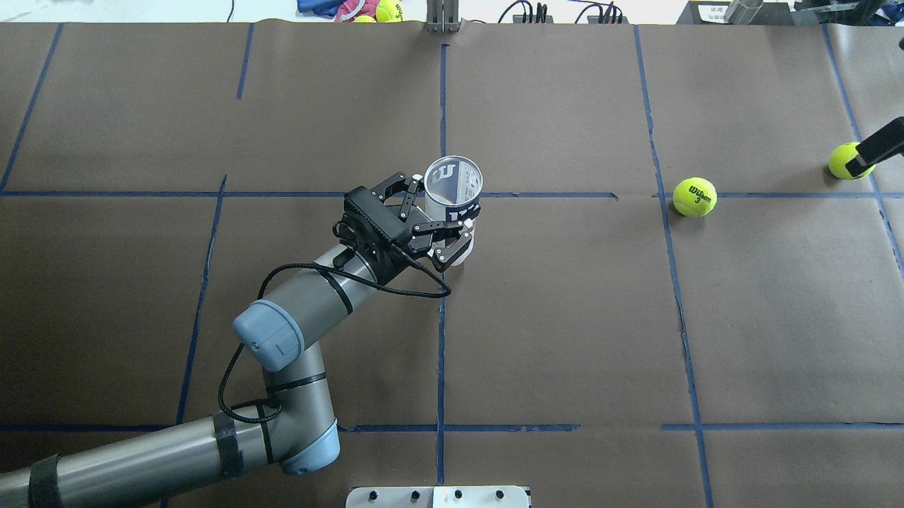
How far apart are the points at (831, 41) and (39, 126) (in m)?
1.586
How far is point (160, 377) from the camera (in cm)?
77.8
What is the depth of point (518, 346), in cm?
79.9
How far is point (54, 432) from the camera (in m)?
0.745
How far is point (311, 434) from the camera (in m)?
0.600
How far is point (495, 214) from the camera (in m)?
0.885
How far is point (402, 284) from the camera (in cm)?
83.6
